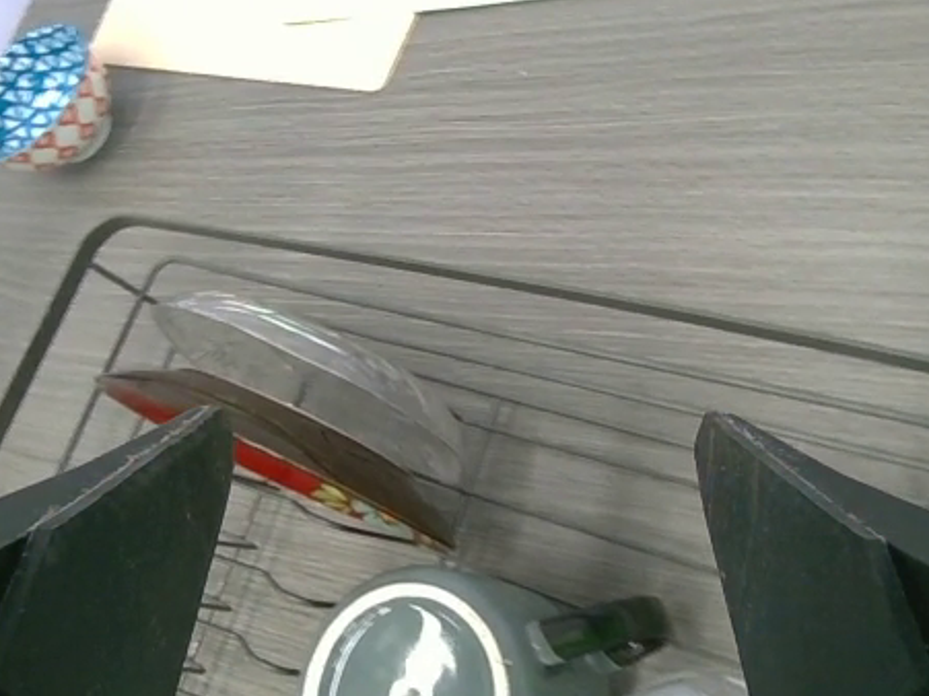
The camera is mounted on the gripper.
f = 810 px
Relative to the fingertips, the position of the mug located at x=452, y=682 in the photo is lower.
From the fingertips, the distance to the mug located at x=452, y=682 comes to 12.5 centimeters.
